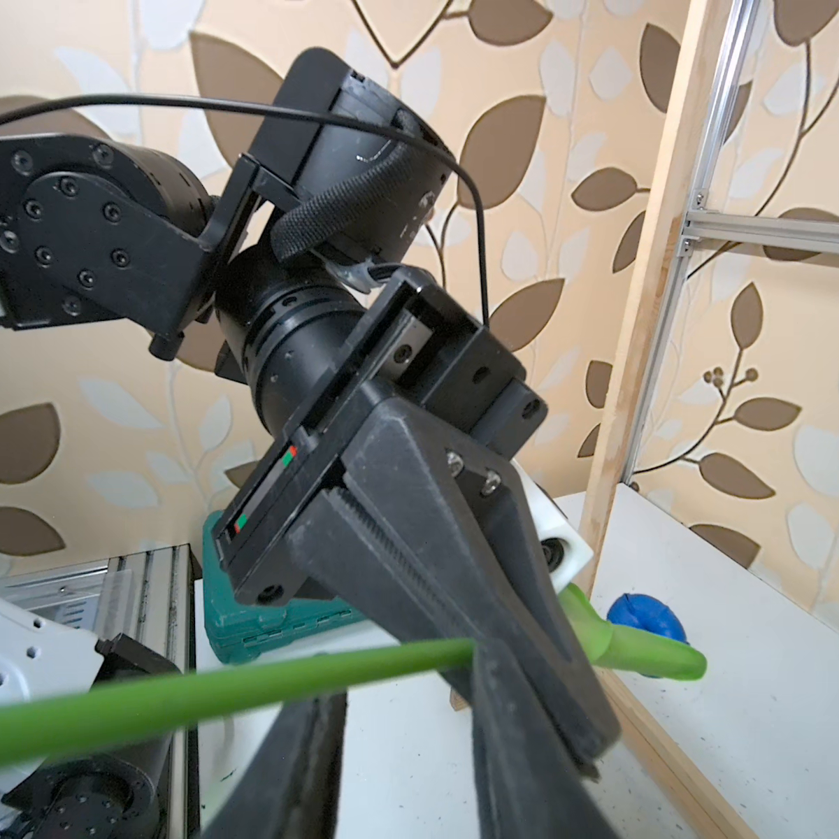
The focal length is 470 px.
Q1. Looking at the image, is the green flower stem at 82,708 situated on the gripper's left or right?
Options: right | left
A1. left

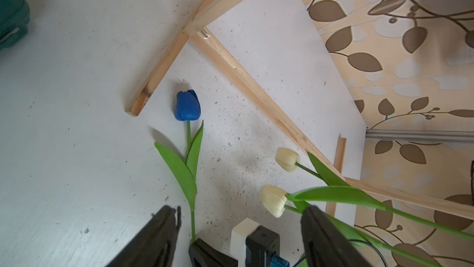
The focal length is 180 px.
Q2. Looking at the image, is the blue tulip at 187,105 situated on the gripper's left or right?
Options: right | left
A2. left

